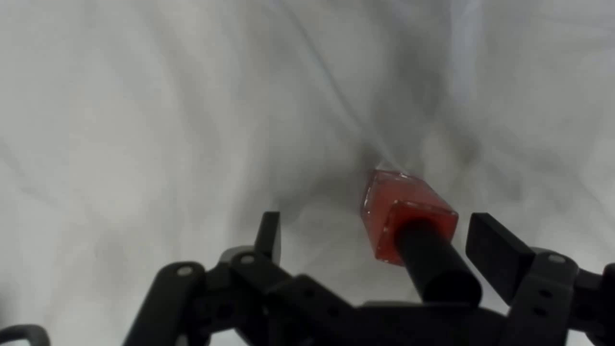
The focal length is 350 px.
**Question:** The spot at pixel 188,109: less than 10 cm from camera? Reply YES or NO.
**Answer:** NO.

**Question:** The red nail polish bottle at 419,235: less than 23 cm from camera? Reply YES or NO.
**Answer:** YES.

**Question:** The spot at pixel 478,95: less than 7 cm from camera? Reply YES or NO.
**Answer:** NO.

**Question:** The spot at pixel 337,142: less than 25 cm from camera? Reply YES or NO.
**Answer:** YES.

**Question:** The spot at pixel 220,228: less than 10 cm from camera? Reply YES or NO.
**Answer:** NO.

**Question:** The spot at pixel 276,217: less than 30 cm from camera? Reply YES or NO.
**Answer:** YES.

